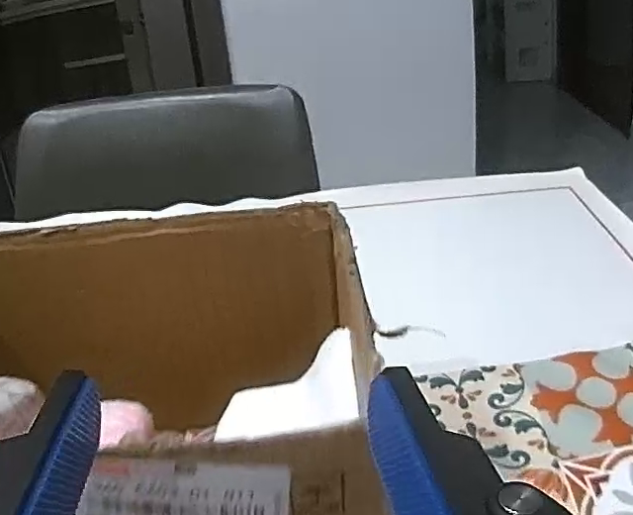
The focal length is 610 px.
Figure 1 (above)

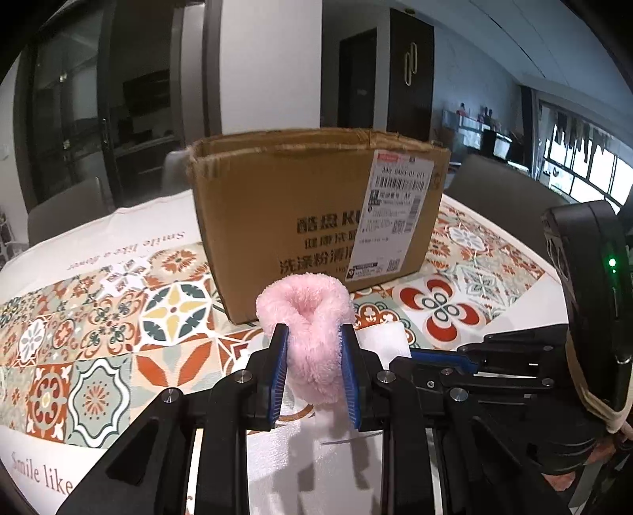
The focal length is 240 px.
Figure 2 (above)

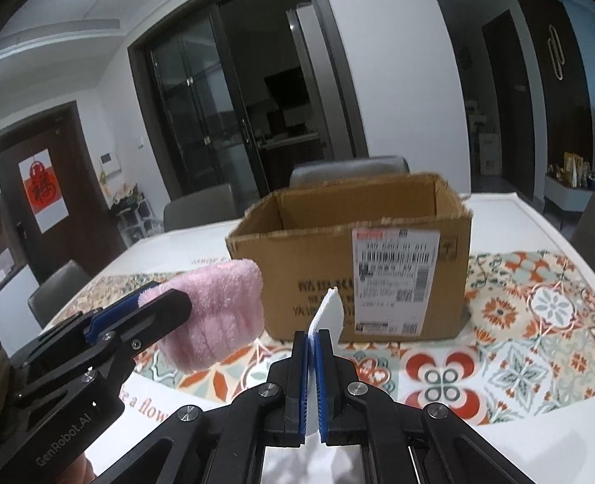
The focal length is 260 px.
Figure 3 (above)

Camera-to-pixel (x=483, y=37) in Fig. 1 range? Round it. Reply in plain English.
Pixel (x=483, y=37) in Fig. 1 appears at a camera distance of 3.3 m.
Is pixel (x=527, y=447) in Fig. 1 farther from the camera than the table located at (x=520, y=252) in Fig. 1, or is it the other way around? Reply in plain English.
Comparing pixel (x=527, y=447) in Fig. 1 with the table located at (x=520, y=252) in Fig. 1, the object at greater depth is the table located at (x=520, y=252) in Fig. 1.
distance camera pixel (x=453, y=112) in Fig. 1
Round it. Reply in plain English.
From where the picture was taken, pixel (x=453, y=112) in Fig. 1 is about 1.4 m away.
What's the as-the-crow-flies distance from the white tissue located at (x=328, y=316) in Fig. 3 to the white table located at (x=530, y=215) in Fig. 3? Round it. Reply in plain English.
The white tissue located at (x=328, y=316) in Fig. 3 and the white table located at (x=530, y=215) in Fig. 3 sit about 0.6 m from each other.
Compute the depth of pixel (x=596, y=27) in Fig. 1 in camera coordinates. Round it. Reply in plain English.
From the lens, pixel (x=596, y=27) in Fig. 1 is about 2.7 m away.
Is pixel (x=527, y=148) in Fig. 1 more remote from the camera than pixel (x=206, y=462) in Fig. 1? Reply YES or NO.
YES
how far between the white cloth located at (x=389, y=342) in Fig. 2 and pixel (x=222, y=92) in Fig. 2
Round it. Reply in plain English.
Straight-line distance, the white cloth located at (x=389, y=342) in Fig. 2 to pixel (x=222, y=92) in Fig. 2: 1.4 m.
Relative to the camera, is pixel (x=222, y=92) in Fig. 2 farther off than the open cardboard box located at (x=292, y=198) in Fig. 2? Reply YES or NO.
YES
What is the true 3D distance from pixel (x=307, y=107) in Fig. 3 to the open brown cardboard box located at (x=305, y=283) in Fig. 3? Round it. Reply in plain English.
The Euclidean distance from pixel (x=307, y=107) in Fig. 3 to the open brown cardboard box located at (x=305, y=283) in Fig. 3 measures 3.6 m.
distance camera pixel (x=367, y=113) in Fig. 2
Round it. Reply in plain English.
The distance from the camera to pixel (x=367, y=113) in Fig. 2 is 2.4 m.
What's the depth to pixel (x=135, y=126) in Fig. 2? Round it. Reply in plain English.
The camera is separated from pixel (x=135, y=126) in Fig. 2 by 2.2 m.
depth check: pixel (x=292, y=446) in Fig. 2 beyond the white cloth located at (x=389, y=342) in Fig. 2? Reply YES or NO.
NO
